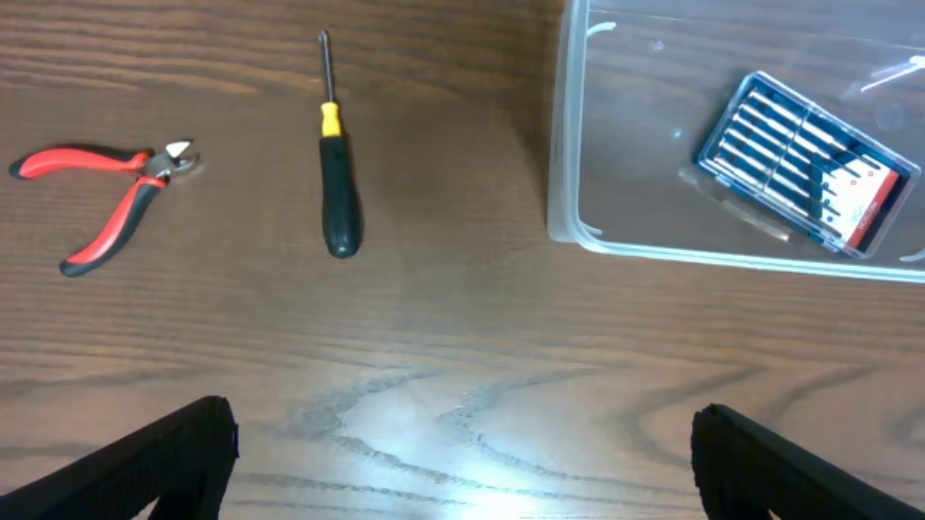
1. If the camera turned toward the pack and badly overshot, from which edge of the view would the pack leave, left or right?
left
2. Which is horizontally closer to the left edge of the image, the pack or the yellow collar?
the yellow collar
